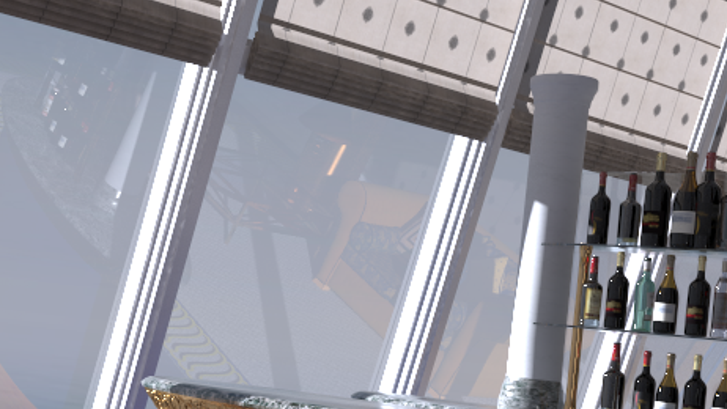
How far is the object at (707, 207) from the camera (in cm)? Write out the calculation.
Opposite edges: (711, 151), (708, 249)
Real size ≈ 29.6 cm
Size in pixels = √((711 − 708)² + (249 − 151)²) = 98 px
Focal length ≈ 1400 px
Distance = focal length × real size ÷ size in pixels = 1400 × 29.6 ÷ 98 = 422.9 cm
